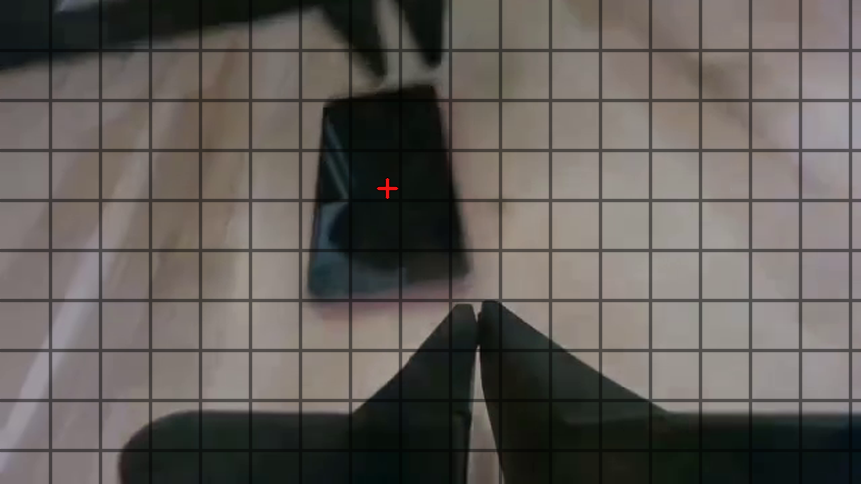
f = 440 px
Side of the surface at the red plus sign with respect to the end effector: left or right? left
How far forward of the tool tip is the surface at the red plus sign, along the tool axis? about 12.2 centimeters
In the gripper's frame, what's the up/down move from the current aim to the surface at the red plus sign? up by 0.4 centimeters
